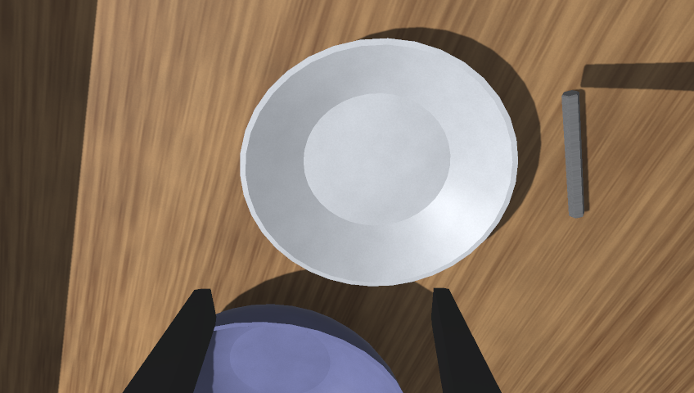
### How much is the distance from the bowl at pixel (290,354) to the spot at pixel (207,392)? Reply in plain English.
The bowl at pixel (290,354) and the spot at pixel (207,392) sit about 2.8 inches from each other.

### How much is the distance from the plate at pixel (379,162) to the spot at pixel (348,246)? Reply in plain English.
The plate at pixel (379,162) and the spot at pixel (348,246) sit about 2.3 inches from each other.

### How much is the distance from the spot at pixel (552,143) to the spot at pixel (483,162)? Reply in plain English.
The spot at pixel (552,143) and the spot at pixel (483,162) sit about 1.7 inches from each other.

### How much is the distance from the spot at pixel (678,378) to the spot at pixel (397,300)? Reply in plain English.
The spot at pixel (678,378) and the spot at pixel (397,300) sit about 9.1 inches from each other.

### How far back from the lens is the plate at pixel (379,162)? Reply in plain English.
The range from the camera to the plate at pixel (379,162) is 11.9 inches.

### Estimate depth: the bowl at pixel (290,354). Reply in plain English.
From where the picture was taken, the bowl at pixel (290,354) is about 15.0 inches away.

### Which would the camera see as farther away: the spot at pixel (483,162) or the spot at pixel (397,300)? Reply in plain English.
In terms of distance to the camera, between the spot at pixel (483,162) and the spot at pixel (397,300) the larger belongs to the spot at pixel (397,300).

